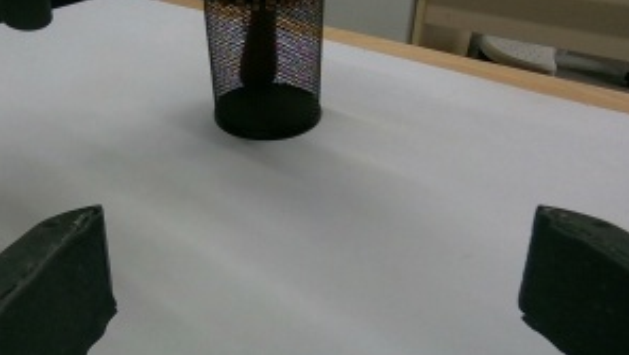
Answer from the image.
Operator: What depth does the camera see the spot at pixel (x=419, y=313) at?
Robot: approximately 21.3 centimetres
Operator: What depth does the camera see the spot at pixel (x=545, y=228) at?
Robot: approximately 9.0 centimetres
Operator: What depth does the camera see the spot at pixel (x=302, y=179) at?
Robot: approximately 29.5 centimetres
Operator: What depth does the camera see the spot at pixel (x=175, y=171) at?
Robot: approximately 29.7 centimetres
